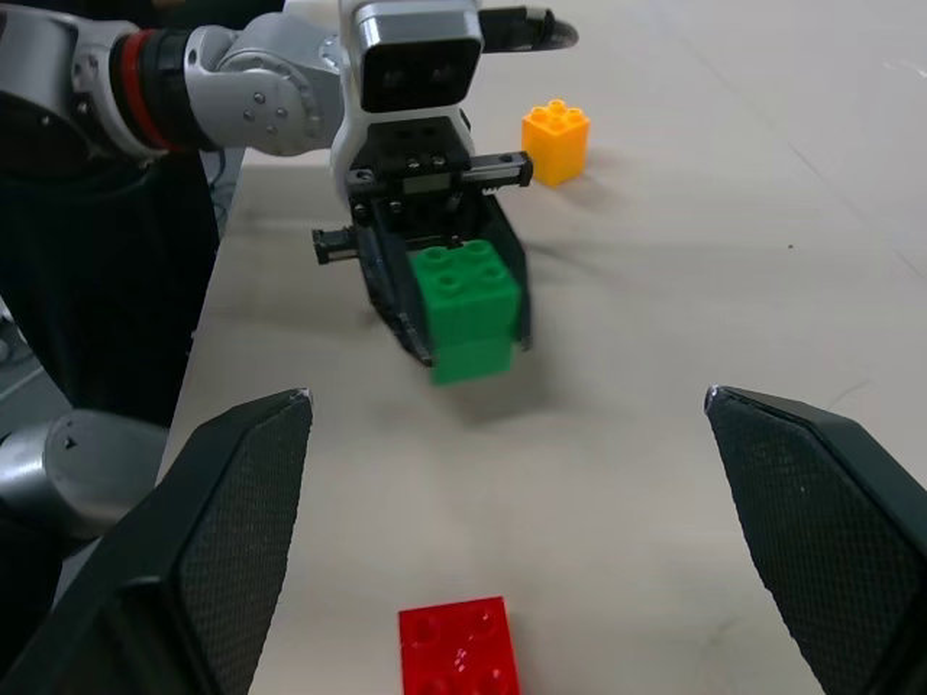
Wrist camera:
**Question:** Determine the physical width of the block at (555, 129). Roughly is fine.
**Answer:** ~4 cm.

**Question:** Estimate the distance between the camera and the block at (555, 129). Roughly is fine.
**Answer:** ~34 cm.

